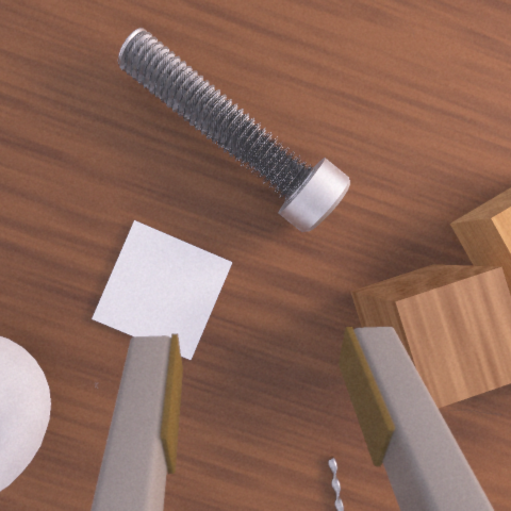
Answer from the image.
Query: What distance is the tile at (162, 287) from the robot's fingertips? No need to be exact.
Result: Approximately 0.08 metres.
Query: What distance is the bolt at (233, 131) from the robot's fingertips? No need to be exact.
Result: Approximately 0.10 metres.
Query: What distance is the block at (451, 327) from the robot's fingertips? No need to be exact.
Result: Approximately 0.09 metres.
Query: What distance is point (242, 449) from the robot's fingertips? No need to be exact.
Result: Approximately 0.10 metres.
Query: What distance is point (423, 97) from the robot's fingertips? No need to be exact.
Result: Approximately 0.16 metres.
